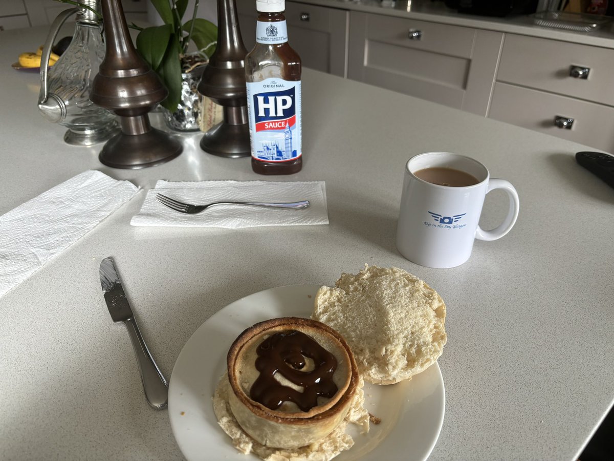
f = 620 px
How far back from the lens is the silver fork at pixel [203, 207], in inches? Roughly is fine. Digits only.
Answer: 27
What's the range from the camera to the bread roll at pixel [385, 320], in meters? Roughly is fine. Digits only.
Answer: 0.50
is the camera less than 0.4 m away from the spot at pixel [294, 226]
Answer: No
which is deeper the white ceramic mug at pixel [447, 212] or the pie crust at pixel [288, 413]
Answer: white ceramic mug
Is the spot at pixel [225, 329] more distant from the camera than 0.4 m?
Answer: Yes
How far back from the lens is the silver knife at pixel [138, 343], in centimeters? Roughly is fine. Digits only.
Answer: 52
